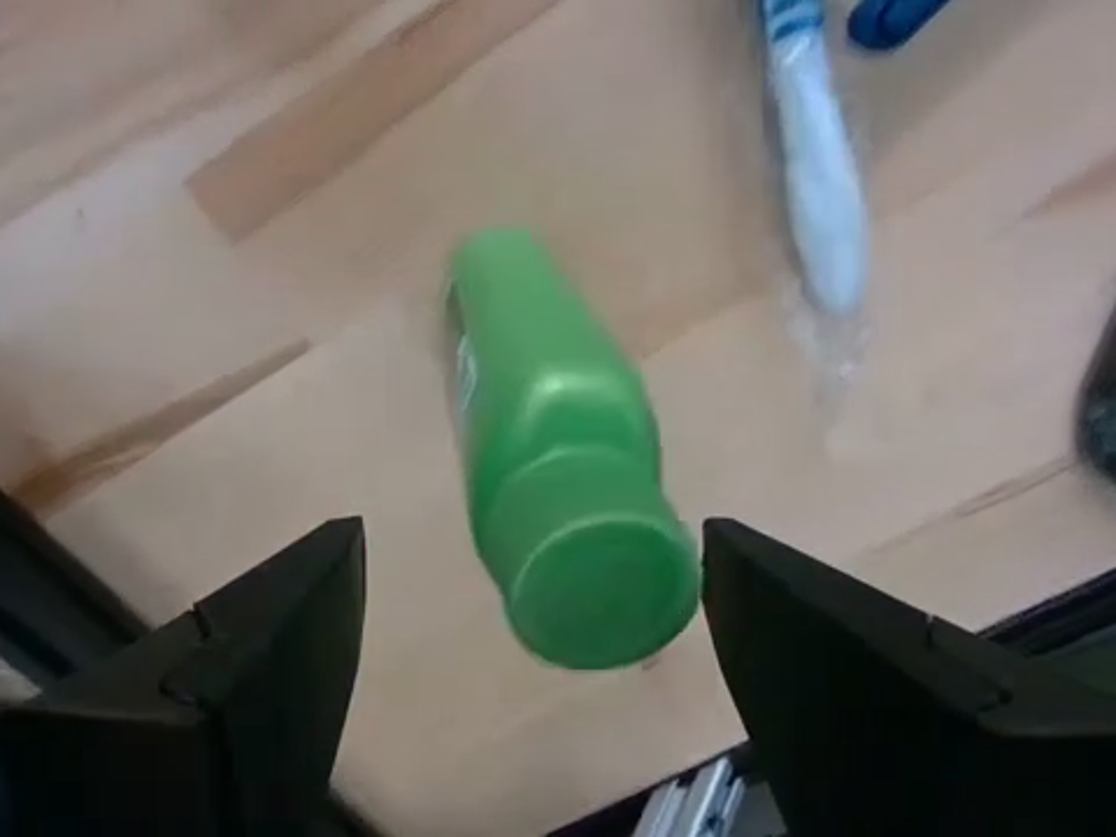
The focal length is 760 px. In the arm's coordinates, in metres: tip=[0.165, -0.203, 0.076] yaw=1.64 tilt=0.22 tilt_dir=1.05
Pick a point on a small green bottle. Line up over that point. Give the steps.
Small green bottle: pixel (587, 549)
Spot straight below the gripper: (529, 557)
Error right in the picture: about -0.001 m
Error up in the picture: about 0.017 m
Picture right, in the arm's axes = (cos(yaw), sin(yaw)) = (cos(1.64), sin(1.64)) = (-0.069, 0.998)
Picture up, in the arm's axes = (-sin(yaw), cos(yaw)) = (-0.998, -0.069)
Move = error right * picture right + error up * picture up = -0.001 * (-0.069, 0.998) + 0.017 * (-0.998, -0.069) = (-0.017, -0.002) m
Target = tip + move = (0.165, -0.203) + (-0.017, -0.002) = (0.148, -0.205) m
Length of the move = sqrt((-0.017)^2 + (-0.002)^2) = 0.017 m
Lined up to begin with (within 0.02 m)? 0.017 < 0.02, so yes
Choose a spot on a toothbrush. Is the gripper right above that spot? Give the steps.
Toothbrush: pixel (824, 189)
Spot straight below the gripper: (529, 557)
Error right in the picture: about 0.080 m
Error up in the picture: about 0.039 m
Picture right, in the arm's axes = (cos(yaw), sin(yaw)) = (cos(1.64), sin(1.64)) = (-0.069, 0.998)
Picture up, in the arm's axes = (-sin(yaw), cos(yaw)) = (-0.998, -0.069)
Move = error right * picture right + error up * picture up = 0.080 * (-0.069, 0.998) + 0.039 * (-0.998, -0.069) = (-0.044, 0.077) m
Target = tip + move = (0.165, -0.203) + (-0.044, 0.077) = (0.121, -0.126) m
Length of the move = sqrt((-0.044)^2 + 0.077^2) = 0.089 m
Lined up (within 0.02 m)? 0.089 >= 0.02, so no
